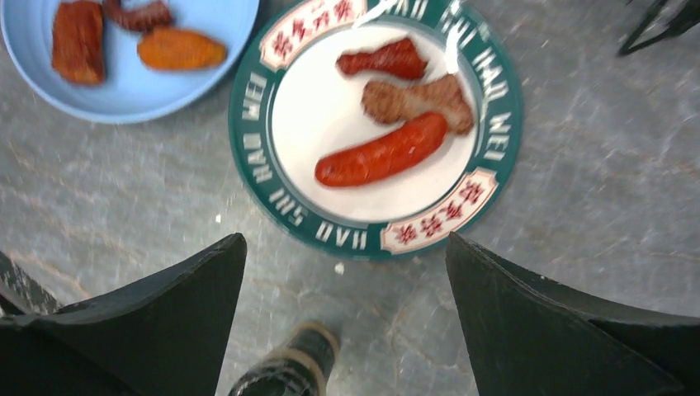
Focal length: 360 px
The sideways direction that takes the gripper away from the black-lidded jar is right.
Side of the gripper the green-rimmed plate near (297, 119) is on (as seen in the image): left
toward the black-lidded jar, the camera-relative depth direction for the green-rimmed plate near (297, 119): closer
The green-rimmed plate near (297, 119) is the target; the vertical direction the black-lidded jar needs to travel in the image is up.
